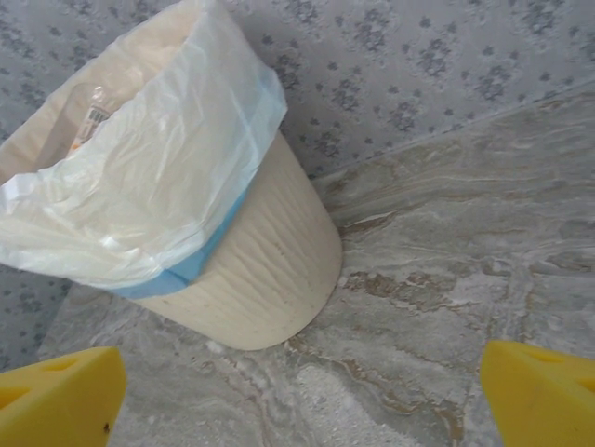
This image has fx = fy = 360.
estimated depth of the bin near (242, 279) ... 12.2in
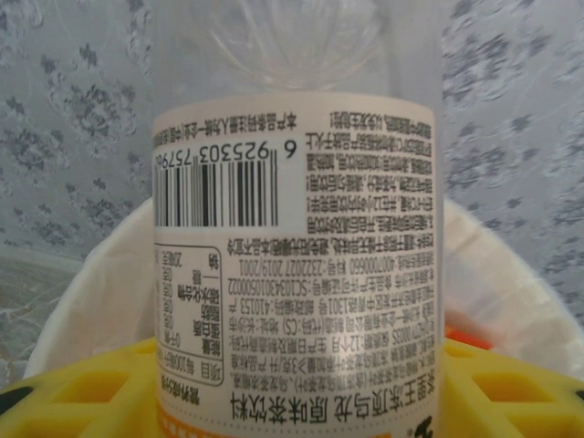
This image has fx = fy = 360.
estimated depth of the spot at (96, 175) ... 12.6in
